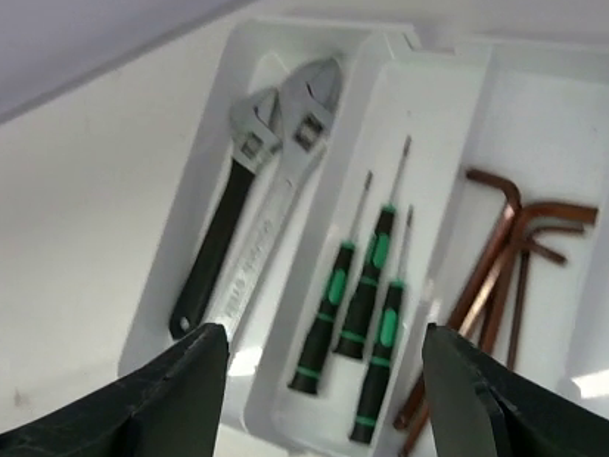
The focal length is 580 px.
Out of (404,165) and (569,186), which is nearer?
(569,186)

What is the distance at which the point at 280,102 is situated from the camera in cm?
41.6

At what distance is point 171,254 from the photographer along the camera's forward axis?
400 mm

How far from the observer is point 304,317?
375 millimetres

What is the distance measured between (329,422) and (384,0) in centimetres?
29.4

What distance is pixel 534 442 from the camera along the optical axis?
70 millimetres

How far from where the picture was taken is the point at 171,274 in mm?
403

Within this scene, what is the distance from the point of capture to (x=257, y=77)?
441 millimetres

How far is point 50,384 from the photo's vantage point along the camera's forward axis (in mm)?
445

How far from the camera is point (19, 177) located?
52.1cm

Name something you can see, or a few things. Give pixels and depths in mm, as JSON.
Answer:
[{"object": "tray", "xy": [198, 221], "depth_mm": 420}]

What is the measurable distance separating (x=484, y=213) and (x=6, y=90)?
445mm

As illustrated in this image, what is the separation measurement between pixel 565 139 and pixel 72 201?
0.377 metres

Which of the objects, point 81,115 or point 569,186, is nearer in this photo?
point 569,186

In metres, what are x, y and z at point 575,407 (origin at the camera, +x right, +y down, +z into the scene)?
(0.042, 0.028, 0.087)

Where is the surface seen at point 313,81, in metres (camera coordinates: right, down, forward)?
(0.006, -0.102, 0.411)

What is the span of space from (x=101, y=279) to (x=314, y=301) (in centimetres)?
18.2

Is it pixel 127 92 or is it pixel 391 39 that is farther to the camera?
pixel 127 92
